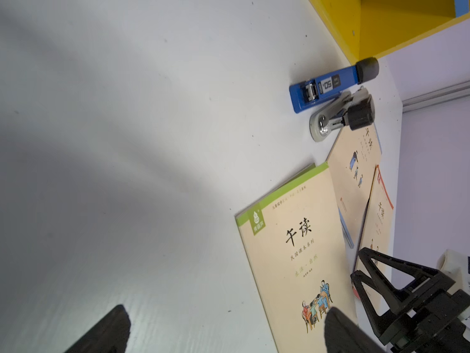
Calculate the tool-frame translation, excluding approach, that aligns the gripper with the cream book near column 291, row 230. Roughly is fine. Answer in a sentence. Aligning the claw with the cream book near column 291, row 230 in the end effector's frame takes 8 cm right and 6 cm down.
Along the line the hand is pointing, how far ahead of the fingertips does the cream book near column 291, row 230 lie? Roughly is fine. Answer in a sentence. In the pointing direction, the distance still to close between the jaws and the cream book near column 291, row 230 is 15 cm.
